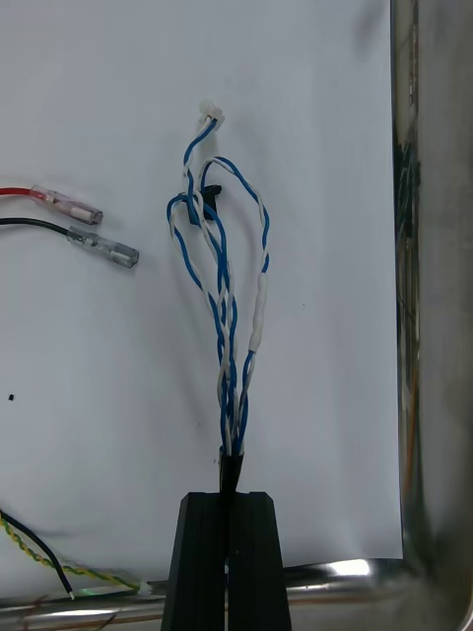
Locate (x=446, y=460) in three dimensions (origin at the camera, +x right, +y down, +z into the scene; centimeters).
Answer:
(7.6, 5.1, 13.4)

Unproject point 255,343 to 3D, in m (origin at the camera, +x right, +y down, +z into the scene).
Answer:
(0.010, 0.010, 0.140)

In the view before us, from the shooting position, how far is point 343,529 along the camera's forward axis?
16.5cm

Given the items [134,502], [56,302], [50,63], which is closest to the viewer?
[50,63]

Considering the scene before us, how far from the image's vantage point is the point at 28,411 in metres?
0.146

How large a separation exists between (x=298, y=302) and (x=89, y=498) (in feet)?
0.379

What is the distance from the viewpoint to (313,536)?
165 mm

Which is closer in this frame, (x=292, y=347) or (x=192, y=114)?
(x=192, y=114)

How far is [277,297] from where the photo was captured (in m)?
0.135

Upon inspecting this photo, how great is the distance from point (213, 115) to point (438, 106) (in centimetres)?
6.4

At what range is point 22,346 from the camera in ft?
0.454

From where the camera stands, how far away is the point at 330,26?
11.2 cm

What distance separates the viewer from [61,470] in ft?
0.504

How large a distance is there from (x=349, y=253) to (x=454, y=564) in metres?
0.120

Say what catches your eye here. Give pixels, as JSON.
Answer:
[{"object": "twisted blue-and-white cable", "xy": [225, 325]}]

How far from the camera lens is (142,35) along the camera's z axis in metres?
0.111

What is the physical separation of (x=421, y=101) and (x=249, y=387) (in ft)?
0.349

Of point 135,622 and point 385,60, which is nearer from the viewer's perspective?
point 385,60
